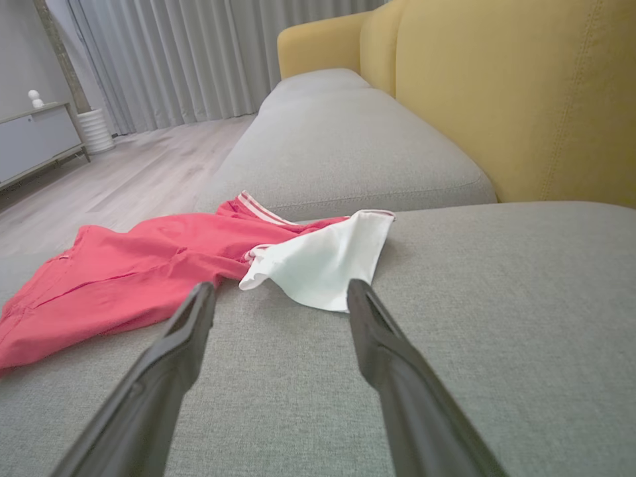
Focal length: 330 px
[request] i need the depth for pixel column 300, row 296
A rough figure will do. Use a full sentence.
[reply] The distance between the lens and pixel column 300, row 296 is 27 cm.
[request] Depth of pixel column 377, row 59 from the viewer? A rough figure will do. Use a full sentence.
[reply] Seen from the camera, pixel column 377, row 59 lies at a depth of 174 cm.
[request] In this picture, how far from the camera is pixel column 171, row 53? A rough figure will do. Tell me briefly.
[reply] Pixel column 171, row 53 sits 325 cm from the camera.
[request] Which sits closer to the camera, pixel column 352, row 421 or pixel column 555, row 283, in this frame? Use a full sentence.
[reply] In this photo, of pixel column 352, row 421 and pixel column 555, row 283, the one closer to the camera is pixel column 352, row 421.
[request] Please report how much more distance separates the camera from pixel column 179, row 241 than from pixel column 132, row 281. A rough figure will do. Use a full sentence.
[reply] Compared with pixel column 132, row 281, pixel column 179, row 241 is farther from the lens by 5 cm.
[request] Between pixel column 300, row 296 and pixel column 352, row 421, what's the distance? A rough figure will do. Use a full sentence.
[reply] Measured point to point, pixel column 300, row 296 and pixel column 352, row 421 are 11 cm apart.
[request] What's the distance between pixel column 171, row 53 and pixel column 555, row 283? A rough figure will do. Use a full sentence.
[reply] The segment joining pixel column 171, row 53 and pixel column 555, row 283 has a length of 391 cm.
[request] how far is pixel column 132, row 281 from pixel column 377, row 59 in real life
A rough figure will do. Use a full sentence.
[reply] From pixel column 377, row 59 to pixel column 132, row 281 it is 179 cm.
